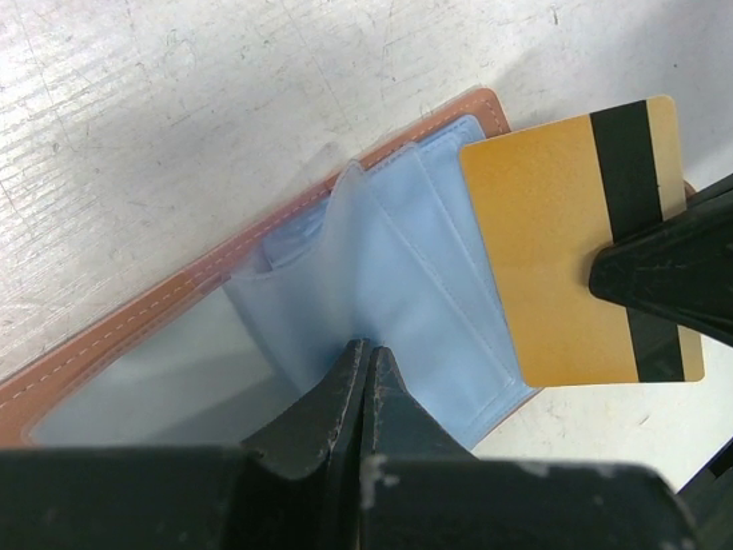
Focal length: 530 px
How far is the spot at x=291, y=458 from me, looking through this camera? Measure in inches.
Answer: 2.8 inches
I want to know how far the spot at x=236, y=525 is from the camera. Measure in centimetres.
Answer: 3.6 centimetres
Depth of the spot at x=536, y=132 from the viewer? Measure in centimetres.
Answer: 13.6 centimetres
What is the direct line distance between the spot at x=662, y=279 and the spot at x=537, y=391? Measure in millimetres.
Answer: 73 millimetres
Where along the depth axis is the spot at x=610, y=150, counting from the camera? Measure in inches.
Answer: 5.1 inches
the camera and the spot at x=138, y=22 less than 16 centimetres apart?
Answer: Yes
